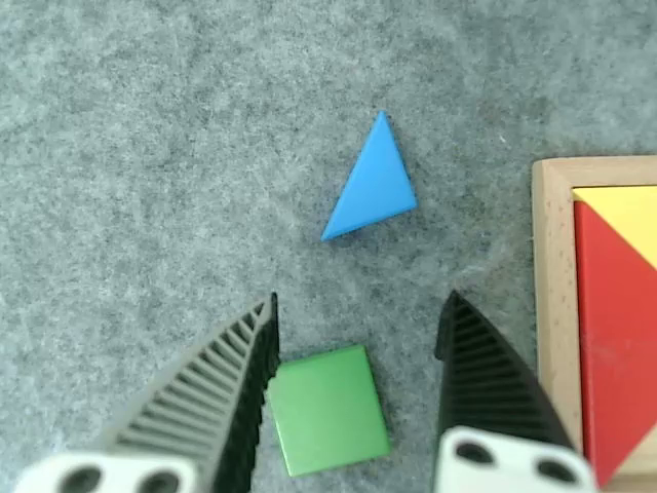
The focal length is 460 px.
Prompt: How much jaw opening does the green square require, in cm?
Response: Around 3.4 centimetres, I'd say.

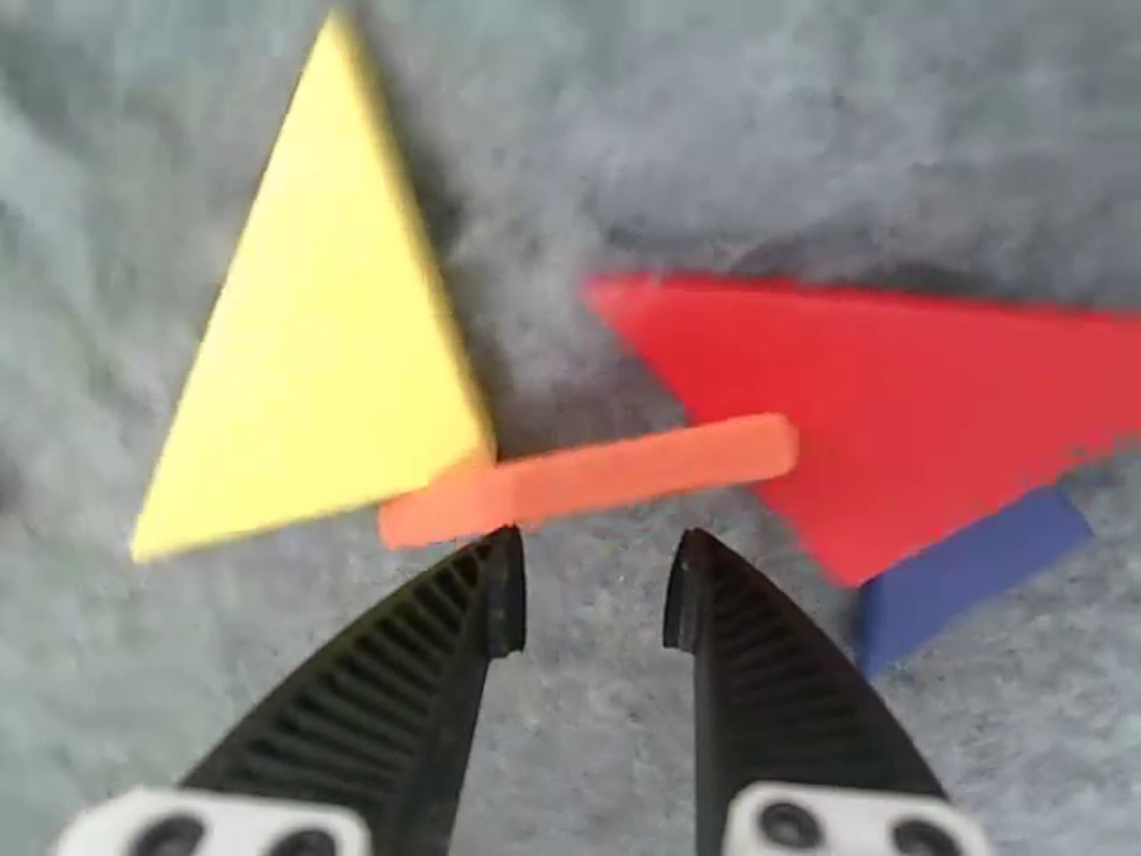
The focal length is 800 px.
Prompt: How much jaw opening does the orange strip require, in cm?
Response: Around 1.1 centimetres, I'd say.

